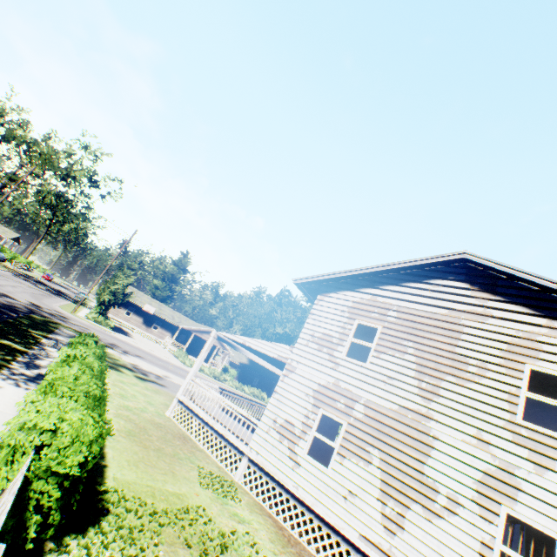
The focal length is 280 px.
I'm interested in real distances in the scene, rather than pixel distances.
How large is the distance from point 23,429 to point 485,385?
10140 mm

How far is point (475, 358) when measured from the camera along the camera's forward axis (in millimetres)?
8250

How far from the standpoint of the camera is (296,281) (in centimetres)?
1284

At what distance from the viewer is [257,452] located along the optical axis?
10.1 meters

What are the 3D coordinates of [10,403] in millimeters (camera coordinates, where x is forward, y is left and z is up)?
(7176, 6895, -3218)

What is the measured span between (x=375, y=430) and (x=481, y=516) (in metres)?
2.85

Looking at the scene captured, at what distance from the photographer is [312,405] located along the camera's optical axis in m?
9.95

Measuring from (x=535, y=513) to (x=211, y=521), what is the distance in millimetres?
7377

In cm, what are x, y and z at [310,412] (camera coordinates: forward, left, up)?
(988, -113, -474)

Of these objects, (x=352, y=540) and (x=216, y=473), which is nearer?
(x=352, y=540)

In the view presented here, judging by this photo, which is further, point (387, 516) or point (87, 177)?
point (87, 177)

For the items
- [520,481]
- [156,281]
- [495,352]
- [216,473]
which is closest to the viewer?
[520,481]

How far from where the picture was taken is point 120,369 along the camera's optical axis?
17.3 metres

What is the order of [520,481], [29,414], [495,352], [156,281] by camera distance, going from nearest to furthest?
[29,414] → [520,481] → [495,352] → [156,281]

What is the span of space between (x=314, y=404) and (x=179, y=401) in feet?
23.3

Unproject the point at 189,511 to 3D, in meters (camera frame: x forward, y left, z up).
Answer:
(6.68, 2.14, -5.58)

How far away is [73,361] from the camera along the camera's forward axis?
22.2ft

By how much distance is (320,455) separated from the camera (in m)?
14.5

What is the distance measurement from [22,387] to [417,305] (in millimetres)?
12917

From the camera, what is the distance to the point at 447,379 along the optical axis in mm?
8312

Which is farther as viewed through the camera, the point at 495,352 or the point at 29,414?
the point at 495,352

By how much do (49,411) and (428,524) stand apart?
870cm

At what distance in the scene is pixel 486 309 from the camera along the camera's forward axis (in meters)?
8.77
